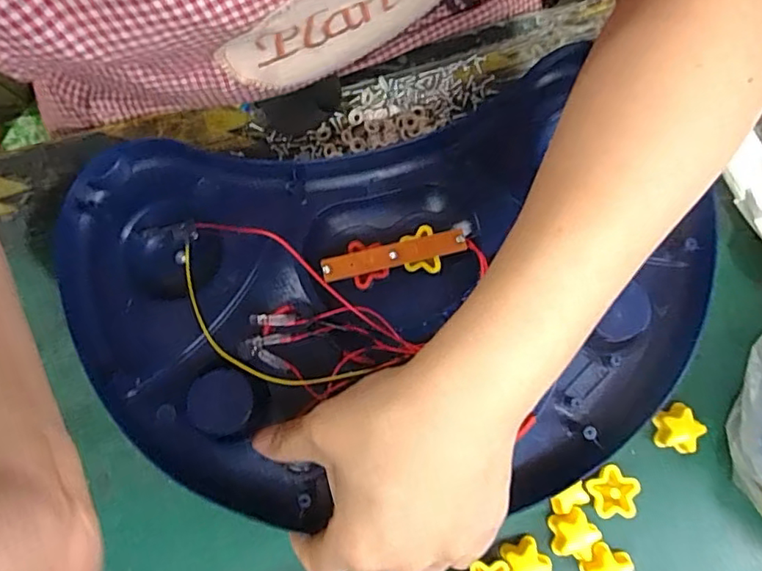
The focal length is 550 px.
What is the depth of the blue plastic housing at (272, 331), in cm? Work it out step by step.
Endpoints: (79, 360), (716, 218)
True size ≈ 35.3 cm
Apparent size = √((716 - 79)² + (360 - 218)²) = 653 px
Depth = focal length × true size / apparent size = 550 × 35.3 / 653 = 29.7 cm
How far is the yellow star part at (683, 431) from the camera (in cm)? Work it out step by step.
Endpoints: (654, 428), (707, 428)
True size ≈ 2.9 cm
Apparent size = 707 - 654 = 53 px
Depth = focal length × true size / apparent size = 550 × 2.9 / 53 = 30.1 cm
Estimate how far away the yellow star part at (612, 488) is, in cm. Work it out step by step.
Endpoints: (584, 486), (641, 486)
True size ≈ 3.1 cm
Apparent size = 641 - 584 = 57 px
Depth = focal length × true size / apparent size = 550 × 3.1 / 57 = 29.9 cm
